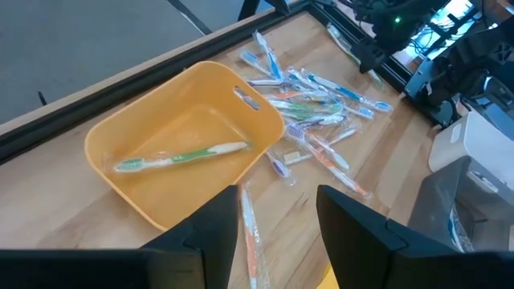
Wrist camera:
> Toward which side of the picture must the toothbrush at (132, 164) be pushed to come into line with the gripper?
Right.
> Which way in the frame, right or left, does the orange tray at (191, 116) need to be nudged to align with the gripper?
Right.
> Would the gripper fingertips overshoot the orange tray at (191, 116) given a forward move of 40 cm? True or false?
True.
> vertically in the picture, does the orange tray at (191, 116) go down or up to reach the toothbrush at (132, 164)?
Down.
